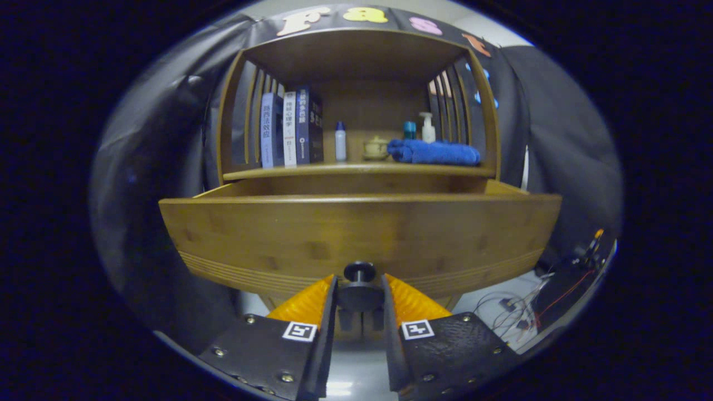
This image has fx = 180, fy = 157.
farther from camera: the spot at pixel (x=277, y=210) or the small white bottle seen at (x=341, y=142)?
Farther: the small white bottle seen at (x=341, y=142)
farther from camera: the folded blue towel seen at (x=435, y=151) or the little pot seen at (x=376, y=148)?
Farther: the little pot
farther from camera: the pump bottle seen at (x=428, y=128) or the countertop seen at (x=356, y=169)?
Farther: the pump bottle
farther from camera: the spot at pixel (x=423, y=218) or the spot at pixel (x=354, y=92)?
Farther: the spot at pixel (x=354, y=92)
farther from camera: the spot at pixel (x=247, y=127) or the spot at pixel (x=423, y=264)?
Farther: the spot at pixel (x=247, y=127)
